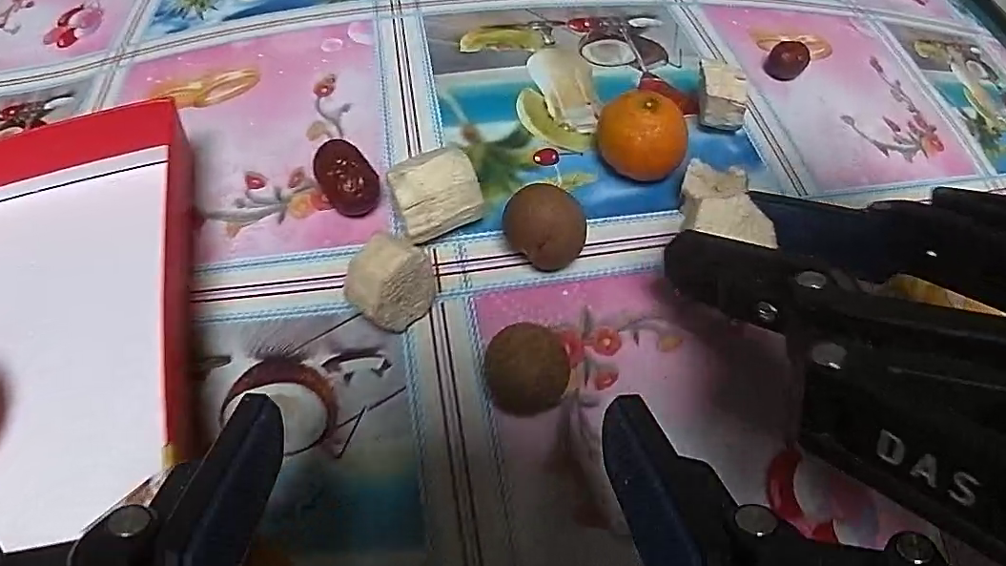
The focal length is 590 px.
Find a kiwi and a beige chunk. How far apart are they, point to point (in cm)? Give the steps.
Kiwi: pixel (542, 217), depth ≈ 16.4 cm
Beige chunk: pixel (388, 281), depth ≈ 15.2 cm
Difference across the image ≈ 4.5 cm
Depth difference = 16.4 - 15.2 = 1.2 cm
Straight-line distance = sqrt(difference across the image^2 + depth difference^2) = sqrt(4.5^2 + 1.2^2) = 4.7 cm
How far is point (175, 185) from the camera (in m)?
0.171
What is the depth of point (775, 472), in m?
0.137
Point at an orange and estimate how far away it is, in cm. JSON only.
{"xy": [642, 130], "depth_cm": 18.2}
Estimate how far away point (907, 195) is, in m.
0.195
